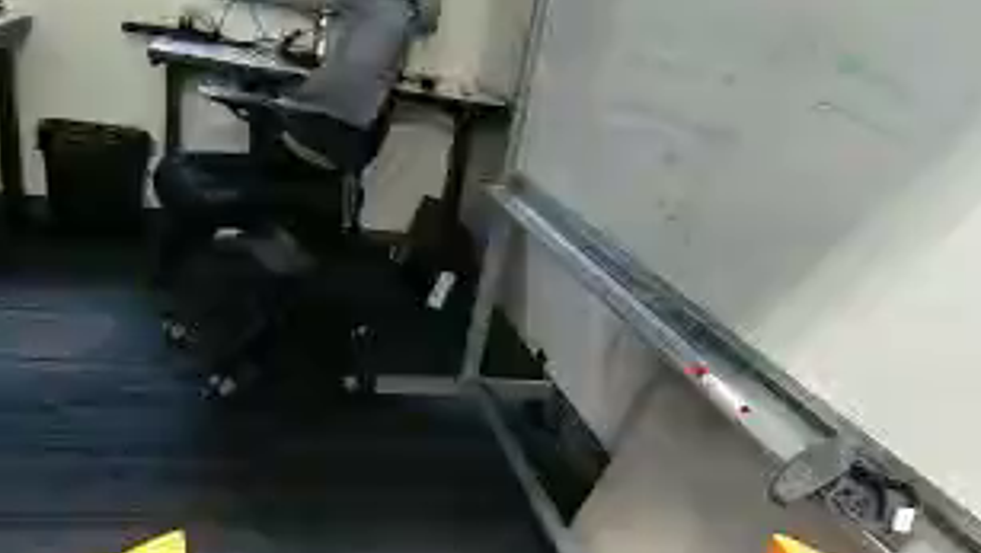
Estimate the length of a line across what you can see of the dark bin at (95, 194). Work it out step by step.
Real size ≈ 39.7 cm
Endpoints: (95, 126), (95, 234)
Apparent size = 234 - 126 = 108 px
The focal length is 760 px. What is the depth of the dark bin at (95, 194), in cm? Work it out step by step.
Distance from the camera = focal length * real size / apparent size = 760 * 39.7 / 108 = 279.4 cm
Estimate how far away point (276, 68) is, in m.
2.594
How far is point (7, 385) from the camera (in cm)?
193.0
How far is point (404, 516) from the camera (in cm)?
174.7
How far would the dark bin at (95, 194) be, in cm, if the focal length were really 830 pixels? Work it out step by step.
Distance from the camera = focal length * real size / apparent size = 830 * 39.7 / 108 = 305.1 cm
